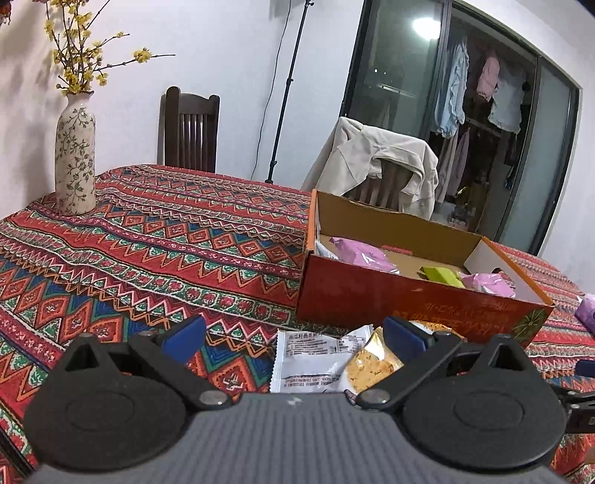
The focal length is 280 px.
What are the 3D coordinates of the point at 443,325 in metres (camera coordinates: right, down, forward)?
(0.146, 0.077, 0.240)

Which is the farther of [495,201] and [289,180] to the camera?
[495,201]

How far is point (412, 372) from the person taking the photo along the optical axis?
69mm

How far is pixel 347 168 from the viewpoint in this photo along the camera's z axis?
1.131 m

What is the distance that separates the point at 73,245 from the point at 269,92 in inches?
63.47

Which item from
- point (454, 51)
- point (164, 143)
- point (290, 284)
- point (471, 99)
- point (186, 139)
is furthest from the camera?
point (471, 99)

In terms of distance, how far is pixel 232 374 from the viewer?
0.598 ft

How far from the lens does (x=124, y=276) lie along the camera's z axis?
0.247m

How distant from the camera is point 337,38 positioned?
4.867 feet

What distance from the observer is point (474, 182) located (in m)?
3.262

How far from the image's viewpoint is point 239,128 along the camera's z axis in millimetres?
1371

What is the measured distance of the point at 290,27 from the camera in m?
1.376

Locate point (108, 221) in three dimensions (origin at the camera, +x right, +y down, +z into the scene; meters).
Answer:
(-0.267, -0.037, 0.331)

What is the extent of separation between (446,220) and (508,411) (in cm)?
388.8

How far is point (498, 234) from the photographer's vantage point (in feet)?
7.008

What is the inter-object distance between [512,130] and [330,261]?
11.143ft

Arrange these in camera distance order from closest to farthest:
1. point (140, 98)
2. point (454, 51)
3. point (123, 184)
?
point (123, 184) → point (140, 98) → point (454, 51)

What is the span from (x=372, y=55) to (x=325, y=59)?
39.3 centimetres

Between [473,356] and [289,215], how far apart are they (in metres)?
0.444

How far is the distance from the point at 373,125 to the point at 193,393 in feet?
6.996

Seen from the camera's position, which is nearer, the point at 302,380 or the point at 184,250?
the point at 302,380

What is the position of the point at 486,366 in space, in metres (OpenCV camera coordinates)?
(0.057, 0.036, 0.064)

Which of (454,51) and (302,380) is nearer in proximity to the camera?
(302,380)
